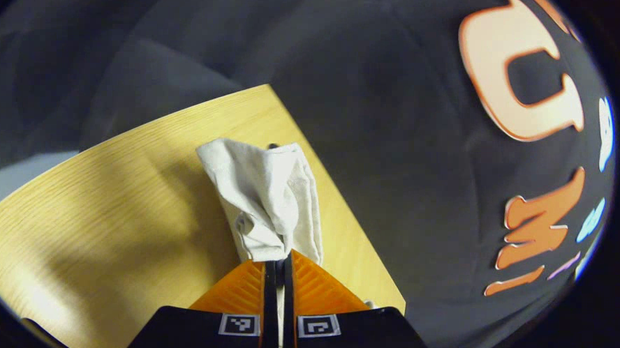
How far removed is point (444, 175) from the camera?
430mm

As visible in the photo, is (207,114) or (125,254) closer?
(125,254)

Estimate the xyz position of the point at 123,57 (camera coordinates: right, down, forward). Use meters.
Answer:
(-0.314, -0.228, 0.231)

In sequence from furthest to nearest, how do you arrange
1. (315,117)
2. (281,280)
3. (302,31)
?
(315,117) → (302,31) → (281,280)

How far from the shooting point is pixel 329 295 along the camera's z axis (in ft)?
0.309

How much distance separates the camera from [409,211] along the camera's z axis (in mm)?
523

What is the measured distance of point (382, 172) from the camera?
49.0 centimetres

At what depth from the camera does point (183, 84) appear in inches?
13.70

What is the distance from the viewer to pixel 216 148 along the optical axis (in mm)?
140

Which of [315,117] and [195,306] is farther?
[315,117]

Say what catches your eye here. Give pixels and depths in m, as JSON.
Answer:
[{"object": "trousers", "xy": [269, 203], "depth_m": 0.138}]

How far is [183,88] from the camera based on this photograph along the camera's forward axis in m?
0.354

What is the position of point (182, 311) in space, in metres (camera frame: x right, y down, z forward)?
(-0.046, 0.062, 0.060)

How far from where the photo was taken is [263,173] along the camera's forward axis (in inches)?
5.43

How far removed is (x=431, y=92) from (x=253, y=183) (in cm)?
38.0

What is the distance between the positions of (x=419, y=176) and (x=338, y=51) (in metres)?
0.340

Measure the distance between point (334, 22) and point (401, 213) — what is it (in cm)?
51.3

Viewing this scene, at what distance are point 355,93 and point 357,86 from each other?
0.061 ft
